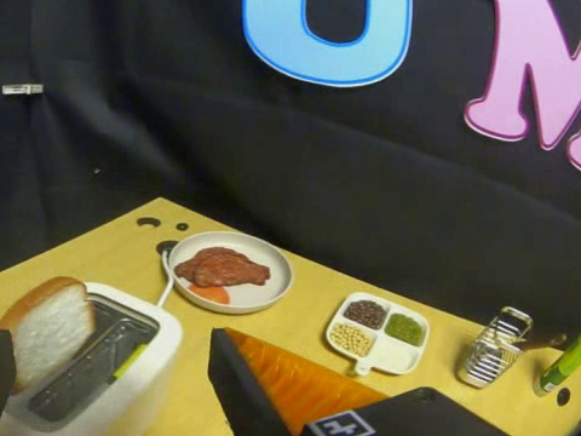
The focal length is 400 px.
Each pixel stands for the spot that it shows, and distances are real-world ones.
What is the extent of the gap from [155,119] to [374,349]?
0.65 meters

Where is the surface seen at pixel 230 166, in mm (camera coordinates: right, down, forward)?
(-115, -113, 758)

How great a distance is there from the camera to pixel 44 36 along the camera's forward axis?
66.7cm

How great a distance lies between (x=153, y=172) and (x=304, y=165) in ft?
1.15

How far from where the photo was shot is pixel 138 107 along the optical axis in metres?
0.77

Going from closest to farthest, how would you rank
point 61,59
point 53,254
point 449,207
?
point 53,254 < point 449,207 < point 61,59

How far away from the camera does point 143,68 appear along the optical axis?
728 mm

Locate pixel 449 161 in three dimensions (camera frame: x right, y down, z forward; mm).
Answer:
(273, -92, 618)

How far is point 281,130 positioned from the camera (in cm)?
69.4

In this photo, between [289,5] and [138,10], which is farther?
[138,10]

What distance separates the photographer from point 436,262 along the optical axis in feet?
2.26

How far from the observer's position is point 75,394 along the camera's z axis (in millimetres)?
200

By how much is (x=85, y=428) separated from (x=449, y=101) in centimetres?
64.3

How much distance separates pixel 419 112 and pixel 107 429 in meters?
0.61

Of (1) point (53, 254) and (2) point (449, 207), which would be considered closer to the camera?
(1) point (53, 254)

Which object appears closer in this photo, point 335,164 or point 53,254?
point 53,254

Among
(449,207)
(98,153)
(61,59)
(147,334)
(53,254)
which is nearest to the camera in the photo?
(147,334)

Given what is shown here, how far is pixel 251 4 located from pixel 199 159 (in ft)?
1.19

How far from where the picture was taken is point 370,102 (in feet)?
2.04

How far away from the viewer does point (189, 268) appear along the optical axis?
1.933 feet

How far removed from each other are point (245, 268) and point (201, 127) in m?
0.33

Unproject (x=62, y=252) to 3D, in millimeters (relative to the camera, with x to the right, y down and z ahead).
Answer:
(-363, 72, 567)

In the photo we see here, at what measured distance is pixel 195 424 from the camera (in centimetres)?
36.9
